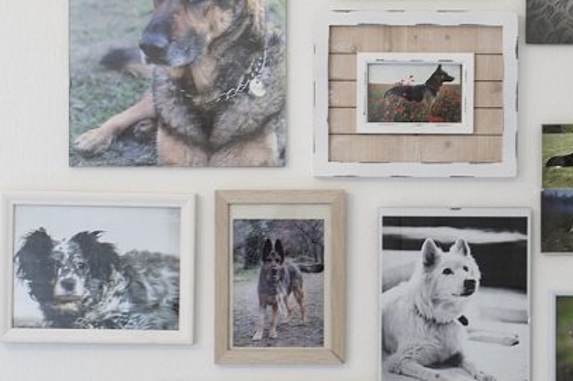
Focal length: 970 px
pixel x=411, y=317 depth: 136.9 centimeters
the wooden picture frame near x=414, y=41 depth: 135.9 centimeters
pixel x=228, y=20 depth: 136.1 centimeters
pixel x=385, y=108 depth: 135.9 centimeters
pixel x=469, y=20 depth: 135.7 centimeters
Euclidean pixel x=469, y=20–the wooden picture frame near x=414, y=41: 8.2 centimeters
